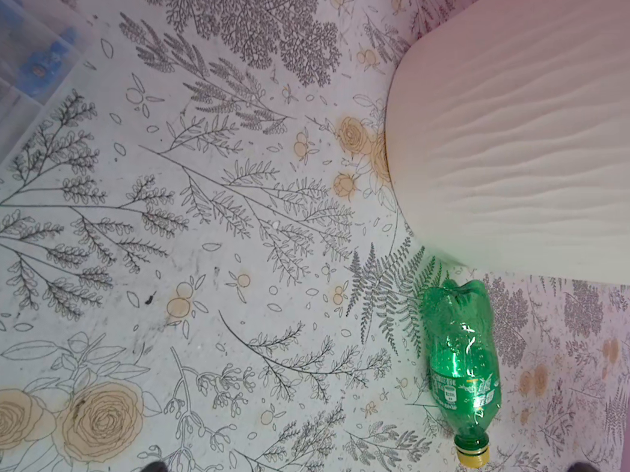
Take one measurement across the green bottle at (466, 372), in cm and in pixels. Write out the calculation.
Actual size ≈ 6.0 cm
Opposite edges: (429, 377), (498, 369)
Size in pixels = sqrt((498 - 429)^2 + (377 - 369)^2) = 69 px
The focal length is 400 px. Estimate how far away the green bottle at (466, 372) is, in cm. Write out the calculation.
Depth = focal length * actual size / size in pixels = 400 * 6.0 / 69 = 34.8 cm
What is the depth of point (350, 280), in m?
0.33
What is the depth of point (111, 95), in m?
0.22
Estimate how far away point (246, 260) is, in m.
0.27
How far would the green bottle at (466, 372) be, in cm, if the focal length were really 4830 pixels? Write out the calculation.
Depth = focal length * actual size / size in pixels = 4830 * 6.0 / 69 = 420.0 cm
